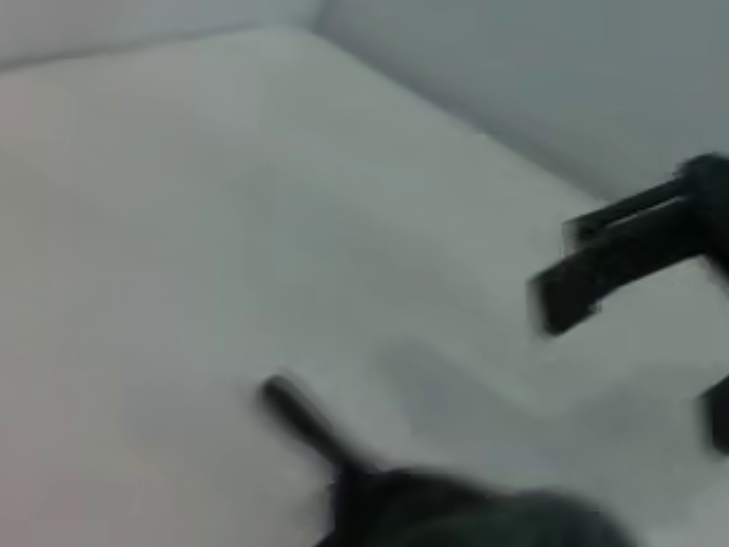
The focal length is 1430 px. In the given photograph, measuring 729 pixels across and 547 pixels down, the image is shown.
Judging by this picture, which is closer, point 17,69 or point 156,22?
point 17,69

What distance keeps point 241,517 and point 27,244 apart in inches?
5.96

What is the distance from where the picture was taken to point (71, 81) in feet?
2.28

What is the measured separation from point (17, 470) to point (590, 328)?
1.128ft

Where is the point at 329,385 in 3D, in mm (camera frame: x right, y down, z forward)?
(-13, 43, 553)

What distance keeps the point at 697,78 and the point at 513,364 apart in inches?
11.19

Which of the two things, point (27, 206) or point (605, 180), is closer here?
point (27, 206)

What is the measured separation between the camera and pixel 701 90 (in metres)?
0.84

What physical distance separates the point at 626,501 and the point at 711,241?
14.3cm

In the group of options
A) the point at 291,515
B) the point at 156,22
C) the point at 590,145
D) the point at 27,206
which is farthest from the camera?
the point at 590,145

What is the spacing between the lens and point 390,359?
1.944ft

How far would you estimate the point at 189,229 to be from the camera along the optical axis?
616mm

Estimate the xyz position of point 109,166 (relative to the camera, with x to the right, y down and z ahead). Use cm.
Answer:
(-11.0, -4.7, 63.4)

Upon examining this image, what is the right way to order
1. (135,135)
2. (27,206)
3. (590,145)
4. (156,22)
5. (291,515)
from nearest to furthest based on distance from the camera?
(291,515)
(27,206)
(135,135)
(156,22)
(590,145)

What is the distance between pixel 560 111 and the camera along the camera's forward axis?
87.4cm

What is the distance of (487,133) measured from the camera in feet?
2.95

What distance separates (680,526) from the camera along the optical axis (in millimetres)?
575

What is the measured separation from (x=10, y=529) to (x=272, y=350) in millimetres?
162

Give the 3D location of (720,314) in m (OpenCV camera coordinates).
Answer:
(0.200, 0.023, 0.798)

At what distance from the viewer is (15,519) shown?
0.42 metres

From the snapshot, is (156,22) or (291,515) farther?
(156,22)

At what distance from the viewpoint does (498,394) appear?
0.61 metres

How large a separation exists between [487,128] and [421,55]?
6.2cm
